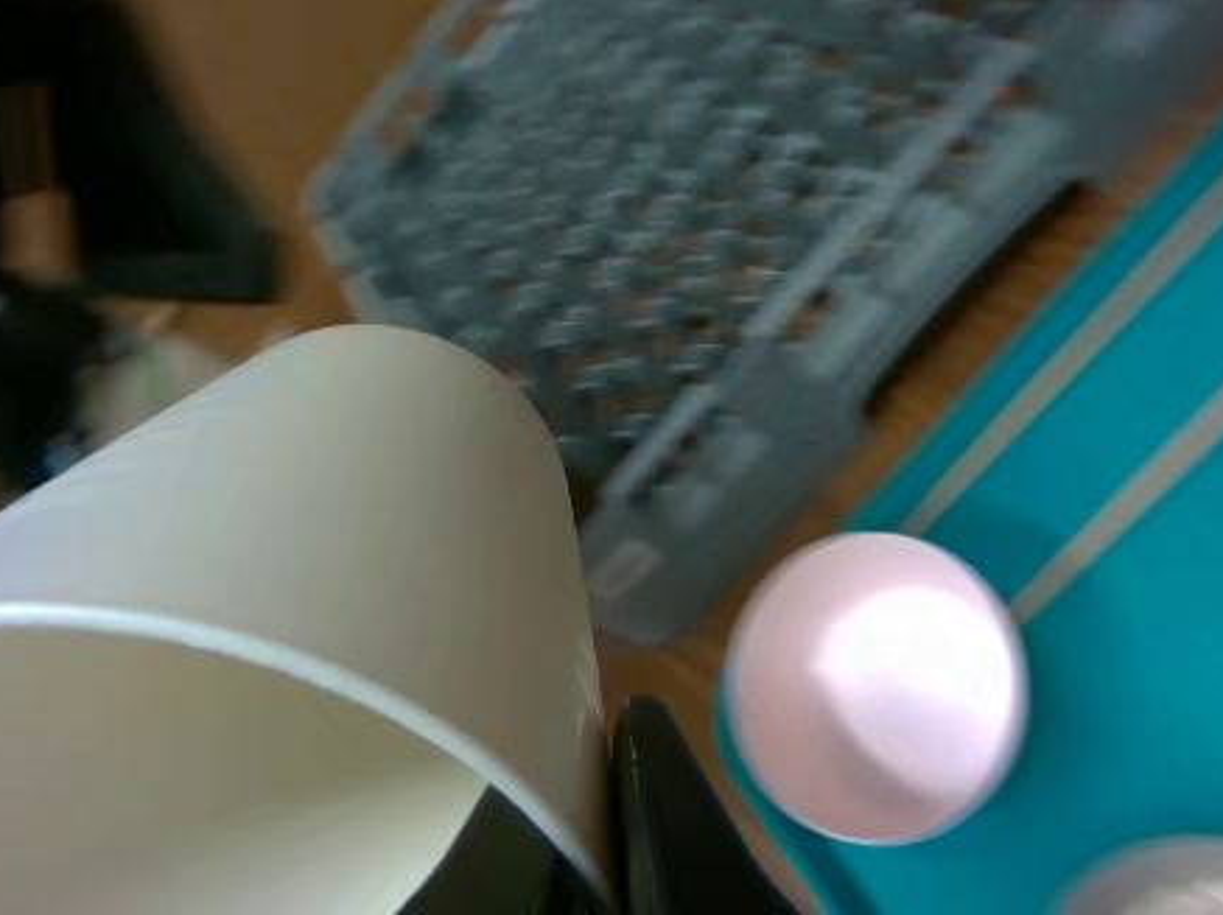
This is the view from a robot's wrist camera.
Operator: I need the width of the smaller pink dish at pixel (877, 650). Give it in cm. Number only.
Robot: 12.0
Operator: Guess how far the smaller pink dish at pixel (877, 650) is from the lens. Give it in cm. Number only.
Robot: 39.1
